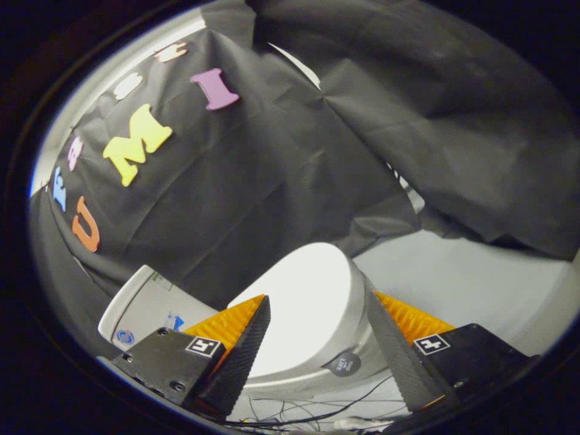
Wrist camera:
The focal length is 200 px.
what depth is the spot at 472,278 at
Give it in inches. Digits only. 15.8
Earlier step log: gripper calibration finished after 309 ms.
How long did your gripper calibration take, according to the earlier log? 309 ms
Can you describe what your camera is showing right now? My two gripper fingers are in front of a white toilet-like fixture, with colourful letters on draped black material behind it.
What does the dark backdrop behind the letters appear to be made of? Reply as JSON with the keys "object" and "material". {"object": "dark backdrop", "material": "fabric"}
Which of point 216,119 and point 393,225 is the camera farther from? point 393,225
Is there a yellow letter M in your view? Yes, there is a yellow letter M on the black backdrop.
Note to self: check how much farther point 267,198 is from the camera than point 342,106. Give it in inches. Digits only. 15.0
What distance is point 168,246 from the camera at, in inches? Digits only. 36.2
